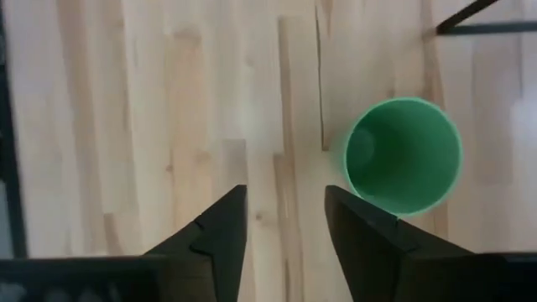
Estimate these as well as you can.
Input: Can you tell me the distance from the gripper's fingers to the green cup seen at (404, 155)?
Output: 20.4 cm
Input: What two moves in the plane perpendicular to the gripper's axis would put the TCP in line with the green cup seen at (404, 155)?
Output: right by 12.5 cm, down by 4.4 cm
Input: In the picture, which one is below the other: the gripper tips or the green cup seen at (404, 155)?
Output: the gripper tips
